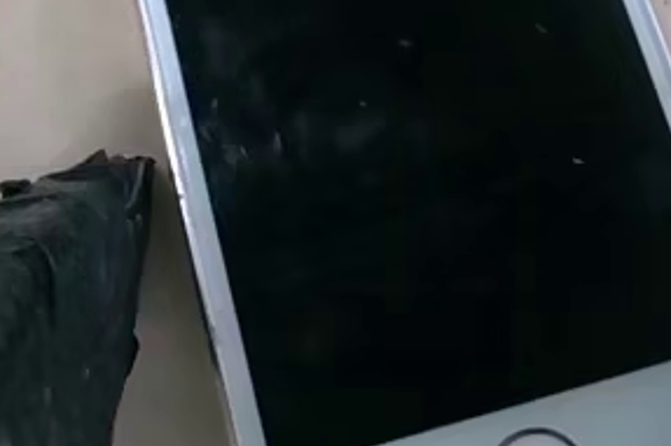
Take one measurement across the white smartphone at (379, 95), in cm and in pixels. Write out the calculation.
Real size ≈ 5.5 cm
Edge pixels: (166, 149), (658, 26)
Size in pixels = √((658 − 166)² + (149 − 26)²) = 507 px
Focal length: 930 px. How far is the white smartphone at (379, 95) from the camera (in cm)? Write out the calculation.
Depth = focal length × real size / size in pixels = 930 × 5.5 / 507 = 10.1 cm
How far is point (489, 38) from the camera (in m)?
0.102
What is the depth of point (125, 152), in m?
0.108
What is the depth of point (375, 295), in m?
0.093
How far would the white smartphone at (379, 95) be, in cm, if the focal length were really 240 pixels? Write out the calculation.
Depth = focal length × real size / size in pixels = 240 × 5.5 / 507 = 2.6 cm
